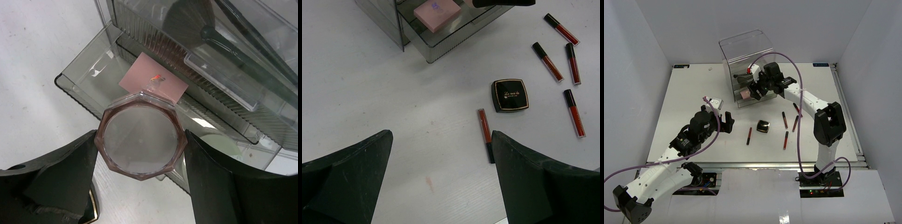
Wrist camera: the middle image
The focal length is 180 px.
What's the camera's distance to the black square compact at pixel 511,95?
I'd estimate 36.0 cm.
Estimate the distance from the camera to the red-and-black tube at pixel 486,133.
34.5 cm.
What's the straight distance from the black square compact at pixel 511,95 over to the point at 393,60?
Around 24.7 cm, point to point.
